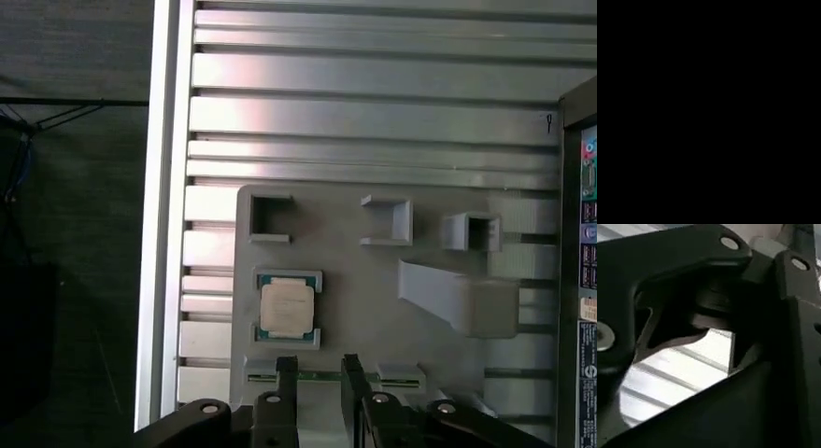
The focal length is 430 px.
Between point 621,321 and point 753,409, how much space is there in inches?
1.07

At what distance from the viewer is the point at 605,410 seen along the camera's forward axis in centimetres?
7.7

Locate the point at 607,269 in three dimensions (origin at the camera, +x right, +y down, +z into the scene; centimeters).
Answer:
(-1.9, -1.3, 8.8)

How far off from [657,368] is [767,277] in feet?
1.113

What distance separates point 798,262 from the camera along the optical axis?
0.115m

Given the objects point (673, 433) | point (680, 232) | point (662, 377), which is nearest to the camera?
point (673, 433)

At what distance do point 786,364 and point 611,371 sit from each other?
31 millimetres

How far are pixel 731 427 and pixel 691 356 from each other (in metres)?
0.352

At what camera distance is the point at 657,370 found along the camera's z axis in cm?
44.2

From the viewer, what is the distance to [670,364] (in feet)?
1.427

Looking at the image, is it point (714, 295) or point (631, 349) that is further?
point (714, 295)

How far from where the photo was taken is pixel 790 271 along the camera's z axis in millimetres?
109

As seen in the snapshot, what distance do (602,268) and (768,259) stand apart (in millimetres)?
47

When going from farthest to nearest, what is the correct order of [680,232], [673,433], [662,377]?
[662,377] > [680,232] > [673,433]

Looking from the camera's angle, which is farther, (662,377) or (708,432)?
(662,377)

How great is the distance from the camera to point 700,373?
43.6 cm

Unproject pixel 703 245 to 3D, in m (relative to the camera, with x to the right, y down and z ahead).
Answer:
(-0.001, -0.022, 0.106)

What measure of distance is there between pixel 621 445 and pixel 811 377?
3.3 centimetres

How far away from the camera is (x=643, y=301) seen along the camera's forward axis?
9.4 cm

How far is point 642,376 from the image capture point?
452 millimetres

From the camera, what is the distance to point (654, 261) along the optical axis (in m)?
0.095

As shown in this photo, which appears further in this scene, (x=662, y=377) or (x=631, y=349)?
(x=662, y=377)

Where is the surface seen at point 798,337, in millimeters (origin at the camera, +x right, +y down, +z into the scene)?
(18, 0, 84)
